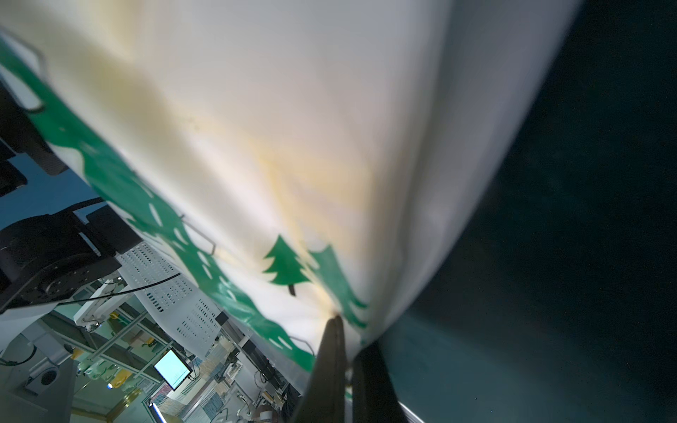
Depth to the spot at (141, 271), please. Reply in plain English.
In camera coordinates, the spot at (141, 271) has a depth of 61.2 centimetres.
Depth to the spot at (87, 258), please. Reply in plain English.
In camera coordinates, the spot at (87, 258) has a depth of 29.3 centimetres.
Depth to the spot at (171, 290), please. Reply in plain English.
In camera coordinates, the spot at (171, 290) has a depth of 60.6 centimetres.
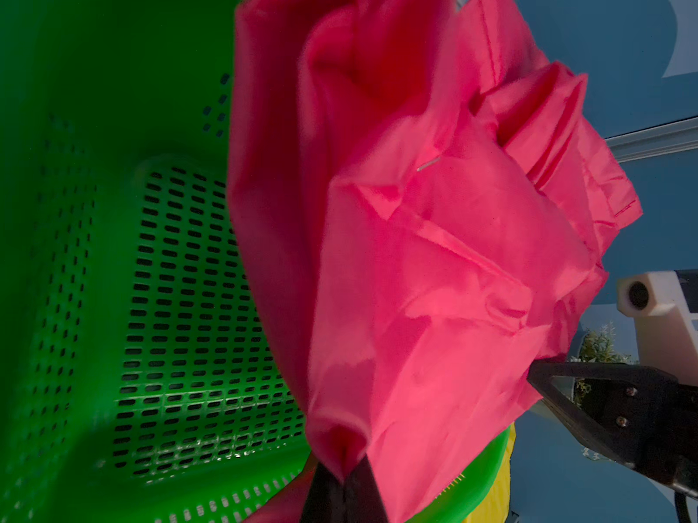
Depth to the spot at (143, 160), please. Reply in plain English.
In camera coordinates, the spot at (143, 160) has a depth of 16.1 centimetres.
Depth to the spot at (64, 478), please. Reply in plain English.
In camera coordinates, the spot at (64, 478) has a depth of 13.8 centimetres.
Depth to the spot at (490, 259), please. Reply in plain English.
In camera coordinates, the spot at (490, 259) has a depth of 12.4 centimetres.
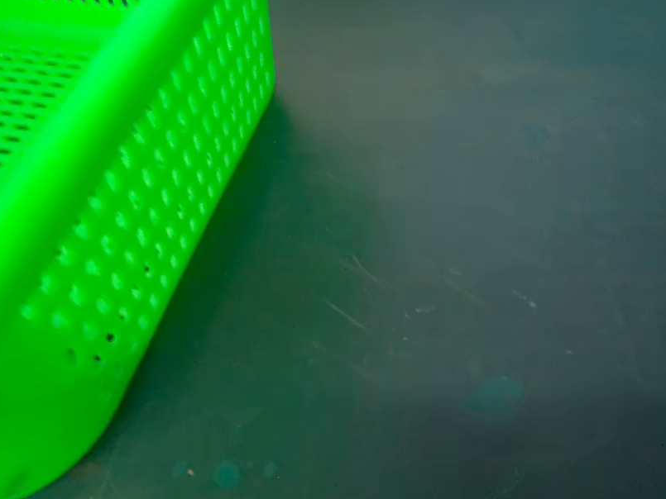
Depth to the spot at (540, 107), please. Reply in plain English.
In camera coordinates, the spot at (540, 107) has a depth of 25.3 centimetres.
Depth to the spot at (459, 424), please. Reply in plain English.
In camera coordinates, the spot at (459, 424) has a depth of 17.8 centimetres.
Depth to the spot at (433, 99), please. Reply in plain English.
In camera coordinates, the spot at (433, 99) has a depth of 26.9 centimetres.
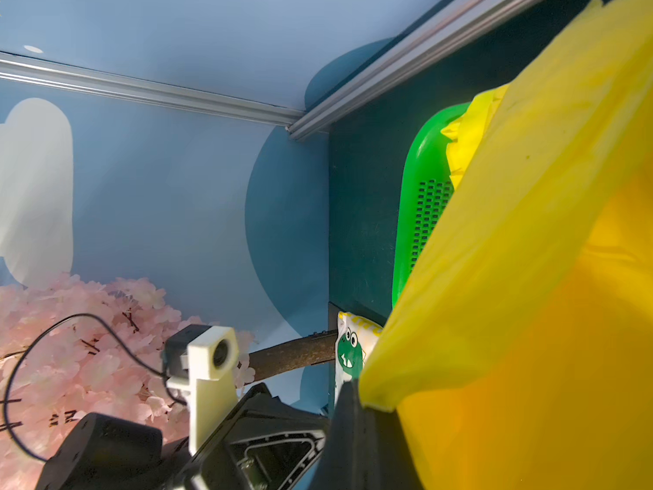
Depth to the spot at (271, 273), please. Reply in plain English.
In camera coordinates, the spot at (271, 273) has a depth of 73.6 centimetres.
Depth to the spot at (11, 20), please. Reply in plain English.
In camera coordinates, the spot at (11, 20) has a depth of 40.9 centimetres.
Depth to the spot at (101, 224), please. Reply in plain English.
In camera coordinates, the spot at (101, 224) has a depth of 59.0 centimetres.
